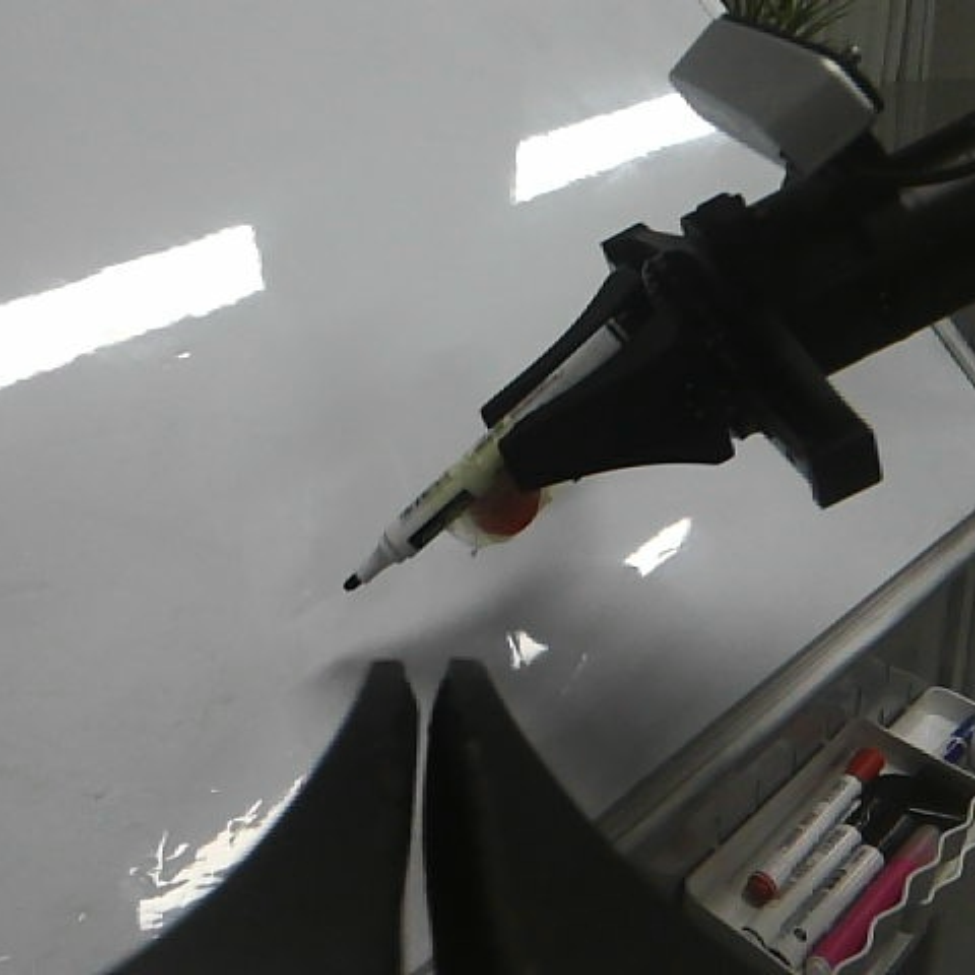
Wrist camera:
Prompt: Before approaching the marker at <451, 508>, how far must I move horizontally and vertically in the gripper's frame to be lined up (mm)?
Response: Aligning the claw with the marker at <451, 508> in gripper coordinates takes 12 mm to the right and 62 mm down.

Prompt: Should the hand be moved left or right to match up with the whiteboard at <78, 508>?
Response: The whiteboard at <78, 508>? left.

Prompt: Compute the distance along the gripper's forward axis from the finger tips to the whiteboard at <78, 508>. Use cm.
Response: 23.4 cm.

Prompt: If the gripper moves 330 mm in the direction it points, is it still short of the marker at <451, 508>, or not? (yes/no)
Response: no

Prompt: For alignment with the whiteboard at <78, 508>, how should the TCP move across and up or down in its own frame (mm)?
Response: It's 120 mm to the left and 75 mm down in the gripper's frame.

